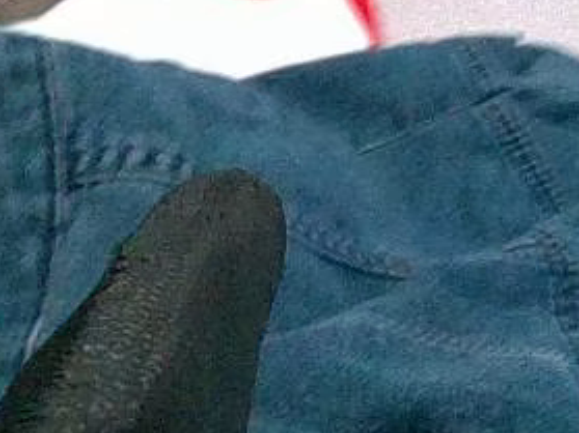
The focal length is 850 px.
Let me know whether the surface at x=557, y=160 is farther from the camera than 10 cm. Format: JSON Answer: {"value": true}
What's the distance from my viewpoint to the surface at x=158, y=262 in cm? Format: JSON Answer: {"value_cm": 8.0}
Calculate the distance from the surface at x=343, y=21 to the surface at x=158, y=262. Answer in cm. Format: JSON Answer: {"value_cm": 38.2}
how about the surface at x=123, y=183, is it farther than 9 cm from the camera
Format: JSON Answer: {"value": true}
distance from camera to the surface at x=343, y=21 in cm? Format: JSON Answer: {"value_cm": 44.5}
